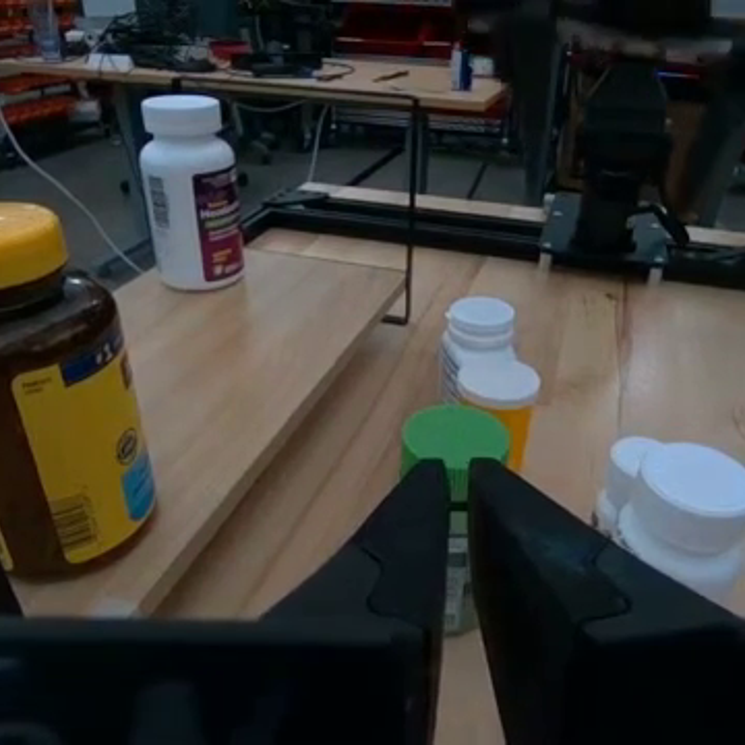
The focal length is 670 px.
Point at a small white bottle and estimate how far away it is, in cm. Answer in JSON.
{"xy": [187, 158], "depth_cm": 44.6}
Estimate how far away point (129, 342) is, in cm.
43.4
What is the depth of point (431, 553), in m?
0.07
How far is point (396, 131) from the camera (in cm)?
396.0
